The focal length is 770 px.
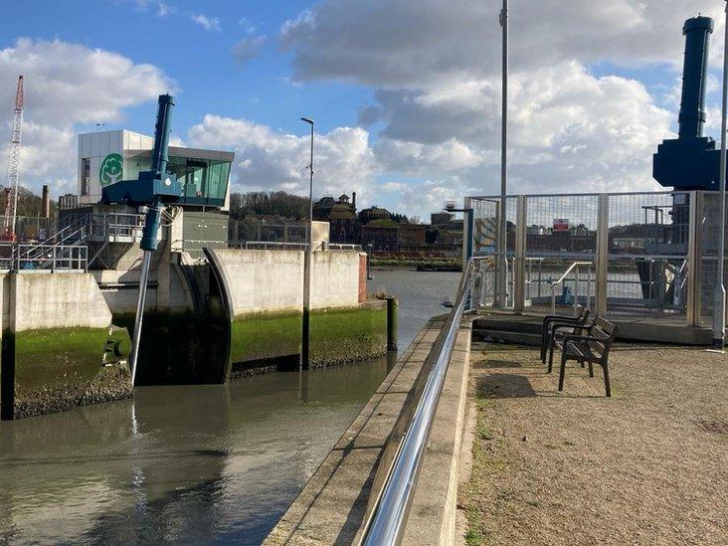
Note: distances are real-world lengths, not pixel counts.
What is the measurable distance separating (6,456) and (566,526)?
12.3 metres

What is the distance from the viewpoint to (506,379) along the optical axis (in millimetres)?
9380

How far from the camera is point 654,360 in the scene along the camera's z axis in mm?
11265

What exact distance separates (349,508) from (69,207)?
30762mm

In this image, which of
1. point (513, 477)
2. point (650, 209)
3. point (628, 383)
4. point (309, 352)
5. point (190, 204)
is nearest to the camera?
point (513, 477)

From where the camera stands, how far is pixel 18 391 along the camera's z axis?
53.8ft

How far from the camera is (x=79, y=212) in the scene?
25883 mm

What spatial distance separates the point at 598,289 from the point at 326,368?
13.6 metres

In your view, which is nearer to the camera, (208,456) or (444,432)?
(444,432)

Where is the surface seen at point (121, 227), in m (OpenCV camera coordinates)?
(-7.35, -1.39, 23.02)

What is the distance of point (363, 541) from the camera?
2065 millimetres

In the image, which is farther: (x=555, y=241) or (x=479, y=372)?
(x=555, y=241)

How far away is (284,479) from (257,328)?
11.5 m

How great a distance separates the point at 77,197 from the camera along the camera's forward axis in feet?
104

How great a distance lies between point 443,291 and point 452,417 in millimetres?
64904

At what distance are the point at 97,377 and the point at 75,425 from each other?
202 cm

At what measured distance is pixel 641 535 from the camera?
14.7 ft

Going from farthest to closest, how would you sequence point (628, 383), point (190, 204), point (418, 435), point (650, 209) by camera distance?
point (190, 204)
point (650, 209)
point (628, 383)
point (418, 435)

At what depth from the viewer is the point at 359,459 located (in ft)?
16.6

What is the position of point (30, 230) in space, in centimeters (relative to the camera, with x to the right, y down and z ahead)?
(-1124, -144, 2540)

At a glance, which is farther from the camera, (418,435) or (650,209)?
(650,209)

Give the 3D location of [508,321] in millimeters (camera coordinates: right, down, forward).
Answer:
(2485, 839, 13393)

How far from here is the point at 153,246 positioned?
21.8m
